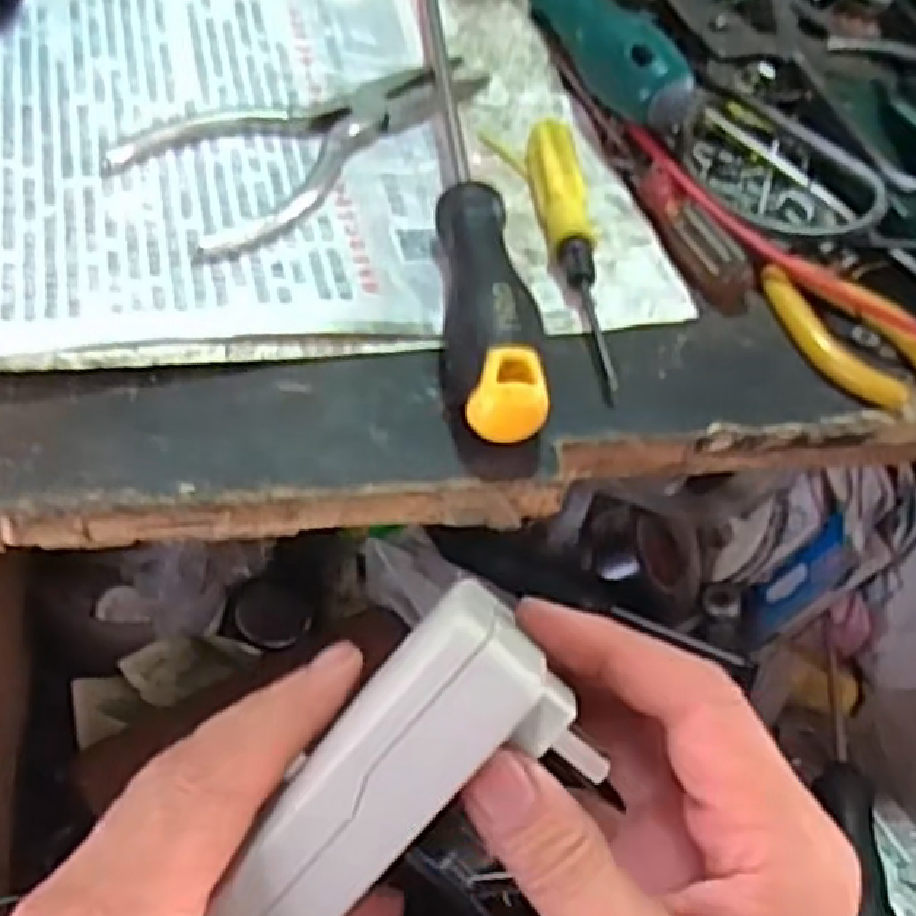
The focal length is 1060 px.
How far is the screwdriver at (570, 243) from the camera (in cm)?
35.6
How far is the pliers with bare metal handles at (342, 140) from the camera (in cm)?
39.1
